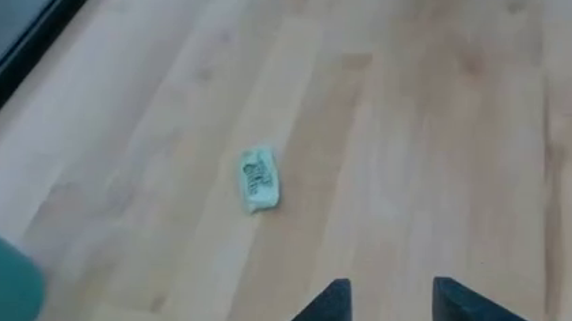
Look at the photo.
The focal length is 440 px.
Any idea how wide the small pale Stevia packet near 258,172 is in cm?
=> 2.8 centimeters
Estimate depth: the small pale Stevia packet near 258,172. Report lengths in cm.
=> 32.9 centimeters
